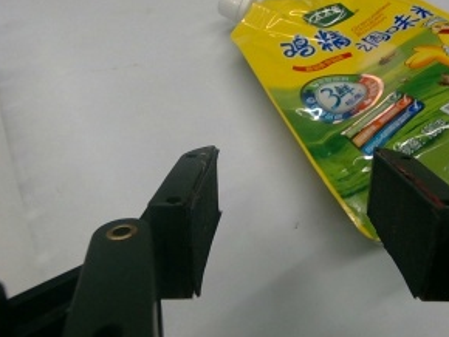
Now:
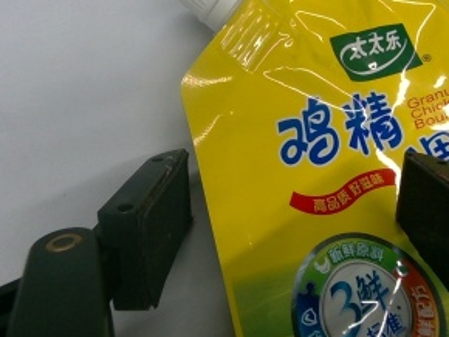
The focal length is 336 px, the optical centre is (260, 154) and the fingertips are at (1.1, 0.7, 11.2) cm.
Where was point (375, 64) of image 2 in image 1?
[328, 20]
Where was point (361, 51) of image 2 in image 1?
[319, 17]
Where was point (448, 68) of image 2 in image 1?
[369, 11]
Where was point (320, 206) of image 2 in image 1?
[309, 69]
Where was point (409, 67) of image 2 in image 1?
[348, 17]
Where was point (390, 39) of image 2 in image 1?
[334, 9]
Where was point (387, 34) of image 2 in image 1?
[332, 7]
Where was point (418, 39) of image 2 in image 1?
[350, 5]
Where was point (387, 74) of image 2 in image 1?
[337, 23]
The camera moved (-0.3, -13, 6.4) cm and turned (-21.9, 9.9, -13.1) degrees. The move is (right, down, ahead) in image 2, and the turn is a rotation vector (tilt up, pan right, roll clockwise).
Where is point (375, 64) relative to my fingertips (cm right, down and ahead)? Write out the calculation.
Same point in image 1: (328, 20)
Lens distortion: small
Without the rotation = (328, 20) rotated by (21.9, -9.9, 13.1) degrees = (331, -138)
Disparity in y = -138 - 64 = -202 px
Pixels from centre = -138 - 154 = -292 px
Depth = (focal length * move down - pixels from centre * move ahead) / disparity = (336 * (-13) - (-292) * 6.4) / (-202) = (-4368 - (-1868.8)) / (-202) = -2499.2 / (-202) = 12.4 cm
Right of the camera = (x - centre x) * depth / focal length = (375 - 260) * 12.4 / 336 = 4.2 cm
Down from the camera = (y - centre y) * depth / focal length = (64 - 154) * 12.4 / 336 = -3.3 cm
From the fingertips = (right, down, depth) - fingertips = (4.2, -3.3, 12.4) - (1.1, 0.7, 11.2) = (3.1, -4.0, 1.2) cm
Between the fingers? no
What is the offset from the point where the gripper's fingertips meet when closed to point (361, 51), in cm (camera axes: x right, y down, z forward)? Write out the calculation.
Same point in image 1: (319, 17)
Lens distortion: small
Without the rotation = (319, 17) rotated by (21.9, -9.9, 13.1) degrees = (322, -146)
Disparity in y = -146 - 51 = -197 px
Pixels from centre = -146 - 154 = -300 px
Depth = (focal length * move down - pixels from centre * move ahead) / disparity = (336 * (-13) - (-300) * 6.4) / (-197) = (-4368 - (-1920)) / (-197) = -2448 / (-197) = 12.4 cm
Right of the camera = (x - centre x) * depth / focal length = (361 - 260) * 12.4 / 336 = 3.7 cm
Down from the camera = (y - centre y) * depth / focal length = (51 - 154) * 12.4 / 336 = -3.8 cm
From the fingertips = (right, down, depth) - fingertips = (3.7, -3.8, 12.4) - (1.1, 0.7, 11.2) = (2.6, -4.5, 1.2) cm
Between the fingers? no
